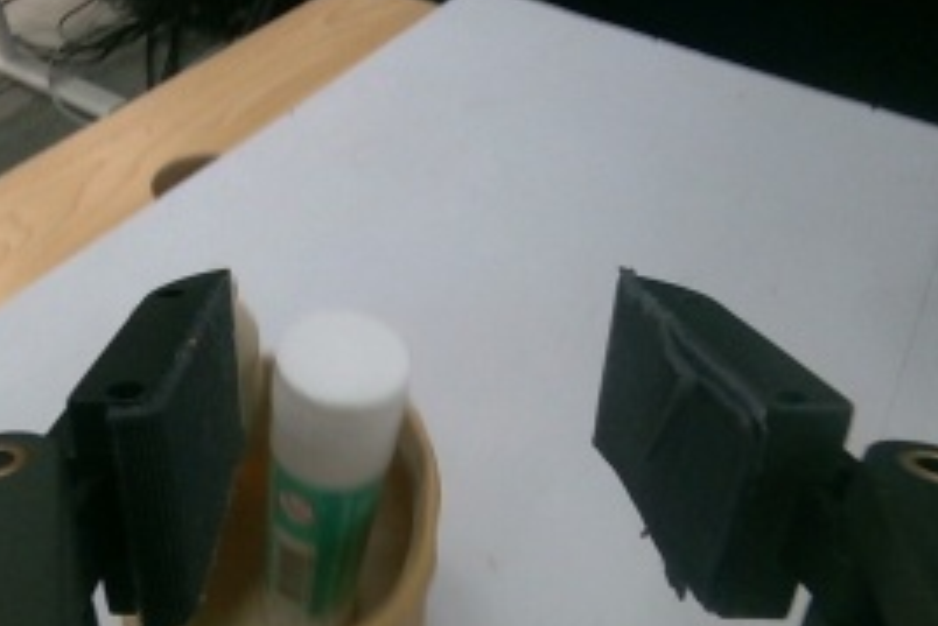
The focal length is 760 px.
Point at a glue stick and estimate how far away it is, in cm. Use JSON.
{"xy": [341, 368], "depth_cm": 13.9}
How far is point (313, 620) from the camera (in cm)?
17.7
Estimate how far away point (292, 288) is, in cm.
30.4
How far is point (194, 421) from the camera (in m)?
0.09
